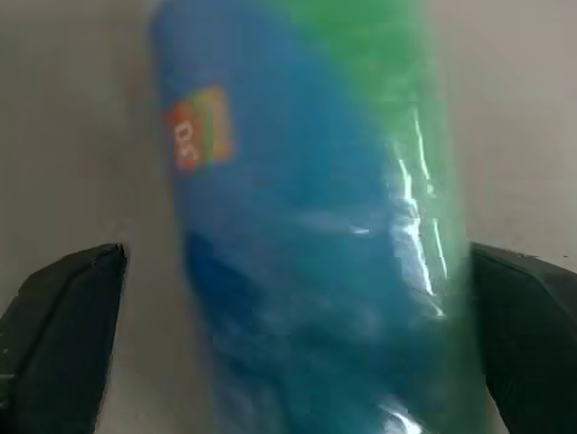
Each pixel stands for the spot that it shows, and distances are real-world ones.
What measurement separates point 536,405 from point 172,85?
0.077 metres

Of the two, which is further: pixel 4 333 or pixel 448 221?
pixel 448 221

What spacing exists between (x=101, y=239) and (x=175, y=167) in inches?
0.93

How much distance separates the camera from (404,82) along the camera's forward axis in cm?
8.1

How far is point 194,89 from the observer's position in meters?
0.078

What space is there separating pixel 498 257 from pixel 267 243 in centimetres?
4.0

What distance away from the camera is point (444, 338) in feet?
0.229

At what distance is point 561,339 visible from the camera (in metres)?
0.069

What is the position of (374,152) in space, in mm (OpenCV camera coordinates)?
(13, -10, 76)

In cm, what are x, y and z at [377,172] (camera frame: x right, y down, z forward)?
(1.4, -0.7, 7.6)

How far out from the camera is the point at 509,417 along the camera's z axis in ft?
0.258

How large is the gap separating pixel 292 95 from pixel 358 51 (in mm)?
13

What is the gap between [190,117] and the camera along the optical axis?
7.8 cm

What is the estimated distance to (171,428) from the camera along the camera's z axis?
83 millimetres

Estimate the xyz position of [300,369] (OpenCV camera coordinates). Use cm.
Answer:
(0.2, 2.4, 7.5)

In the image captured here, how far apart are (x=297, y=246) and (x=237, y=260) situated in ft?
0.033

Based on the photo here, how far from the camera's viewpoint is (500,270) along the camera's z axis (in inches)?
3.24

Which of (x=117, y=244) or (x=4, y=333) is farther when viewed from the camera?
(x=117, y=244)

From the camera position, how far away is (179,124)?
0.257 feet

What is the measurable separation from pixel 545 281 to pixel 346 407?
0.036 metres

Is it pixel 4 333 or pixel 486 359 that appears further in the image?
pixel 486 359
